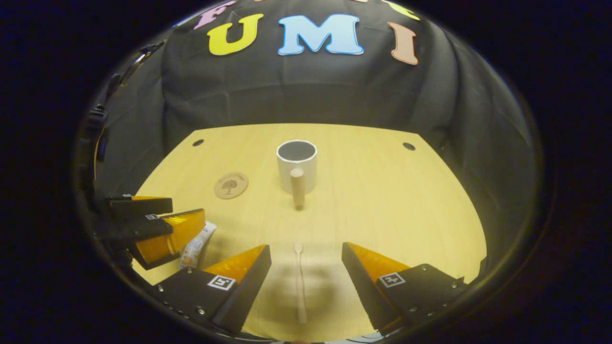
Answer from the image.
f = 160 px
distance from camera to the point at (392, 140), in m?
~0.536 meters
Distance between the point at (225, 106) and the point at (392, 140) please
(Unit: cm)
~82.3 centimeters
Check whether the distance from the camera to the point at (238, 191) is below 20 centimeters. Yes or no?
no
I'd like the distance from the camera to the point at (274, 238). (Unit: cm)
~25.0 centimeters
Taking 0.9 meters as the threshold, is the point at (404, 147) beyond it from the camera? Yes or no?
no
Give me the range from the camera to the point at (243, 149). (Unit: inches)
~18.8 inches
